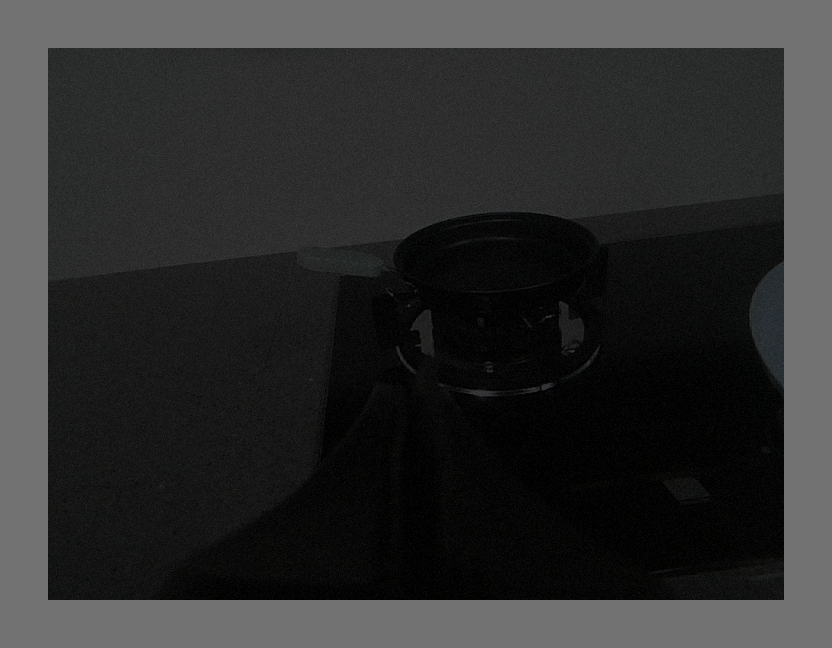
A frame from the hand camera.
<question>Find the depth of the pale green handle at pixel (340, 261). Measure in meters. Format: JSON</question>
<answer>{"answer_m": 0.416}</answer>
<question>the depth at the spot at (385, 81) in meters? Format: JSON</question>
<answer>{"answer_m": 0.656}</answer>
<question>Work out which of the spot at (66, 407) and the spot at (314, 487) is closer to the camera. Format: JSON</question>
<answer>{"answer": "spot at (314, 487)"}</answer>
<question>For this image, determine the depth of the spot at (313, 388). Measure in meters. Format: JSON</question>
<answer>{"answer_m": 0.471}</answer>
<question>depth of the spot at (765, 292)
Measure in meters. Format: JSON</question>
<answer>{"answer_m": 0.347}</answer>
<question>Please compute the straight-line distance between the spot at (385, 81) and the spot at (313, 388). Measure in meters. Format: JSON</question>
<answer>{"answer_m": 0.379}</answer>
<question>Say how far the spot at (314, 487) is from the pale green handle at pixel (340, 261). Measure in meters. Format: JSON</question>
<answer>{"answer_m": 0.346}</answer>
